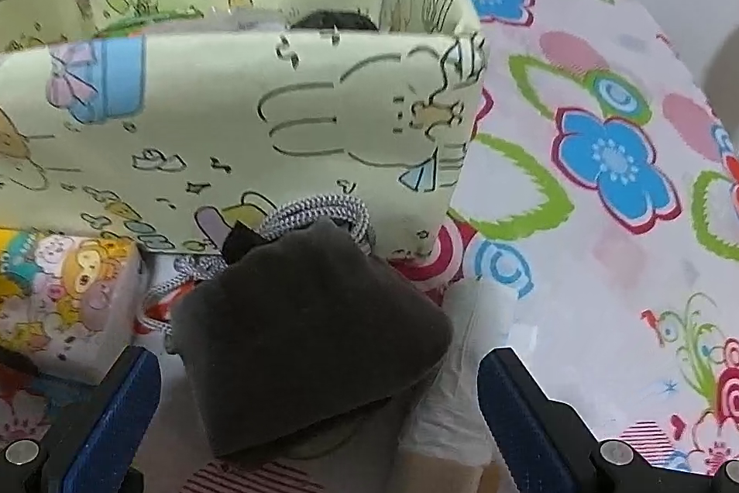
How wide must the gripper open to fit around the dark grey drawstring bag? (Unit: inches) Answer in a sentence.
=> A gripper closing on the dark grey drawstring bag needs an opening of about 2.6 inches.
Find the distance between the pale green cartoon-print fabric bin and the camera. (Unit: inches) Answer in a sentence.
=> The picture puts the pale green cartoon-print fabric bin at a depth of 4.8 inches.
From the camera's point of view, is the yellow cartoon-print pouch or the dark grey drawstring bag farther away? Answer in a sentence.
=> Of the pair the dark grey drawstring bag and the yellow cartoon-print pouch, the one farther out is the yellow cartoon-print pouch.
